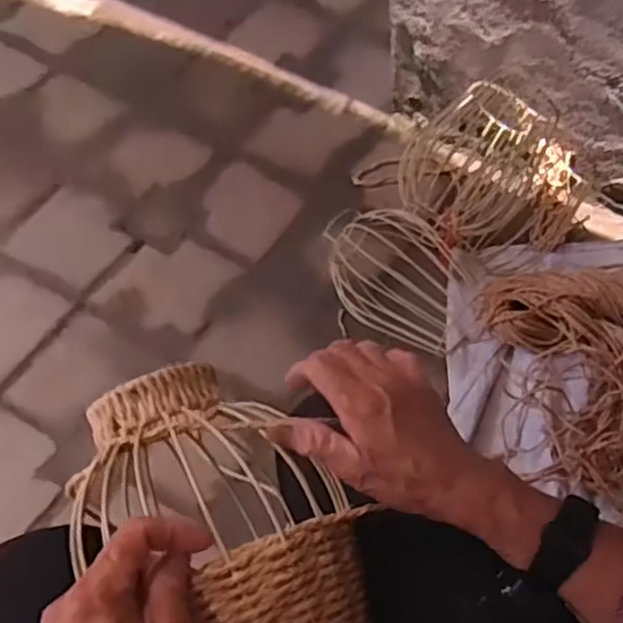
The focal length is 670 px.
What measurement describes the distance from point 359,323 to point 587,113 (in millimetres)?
515

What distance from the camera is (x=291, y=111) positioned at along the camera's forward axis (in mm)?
1522

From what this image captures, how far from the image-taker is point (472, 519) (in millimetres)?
367

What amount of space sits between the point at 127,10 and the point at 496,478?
1571mm

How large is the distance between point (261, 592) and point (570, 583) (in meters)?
0.181

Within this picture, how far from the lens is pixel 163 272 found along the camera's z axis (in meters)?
1.274

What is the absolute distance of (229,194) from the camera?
1.360m

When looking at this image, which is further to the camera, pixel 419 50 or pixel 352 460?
pixel 419 50

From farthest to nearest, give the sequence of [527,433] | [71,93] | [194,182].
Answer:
1. [71,93]
2. [194,182]
3. [527,433]

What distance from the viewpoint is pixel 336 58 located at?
156.8 centimetres

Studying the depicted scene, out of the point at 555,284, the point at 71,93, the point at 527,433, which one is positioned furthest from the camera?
the point at 71,93

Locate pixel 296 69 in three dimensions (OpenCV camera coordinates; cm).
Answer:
(-1.2, -49.0, 158.2)

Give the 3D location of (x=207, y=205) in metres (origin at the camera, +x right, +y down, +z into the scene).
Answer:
(-0.174, -0.178, 1.356)

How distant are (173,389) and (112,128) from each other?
1.119m

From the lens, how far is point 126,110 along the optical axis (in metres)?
1.496

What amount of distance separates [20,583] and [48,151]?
1133 mm

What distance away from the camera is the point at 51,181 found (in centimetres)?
141.6

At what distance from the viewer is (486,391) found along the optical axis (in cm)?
100.3

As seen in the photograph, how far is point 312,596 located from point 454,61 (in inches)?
42.33

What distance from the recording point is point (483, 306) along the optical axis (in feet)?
3.524

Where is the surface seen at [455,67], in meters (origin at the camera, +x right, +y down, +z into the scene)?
(0.263, -0.414, 1.252)

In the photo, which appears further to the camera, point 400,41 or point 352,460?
point 400,41

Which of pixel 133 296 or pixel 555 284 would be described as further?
pixel 133 296
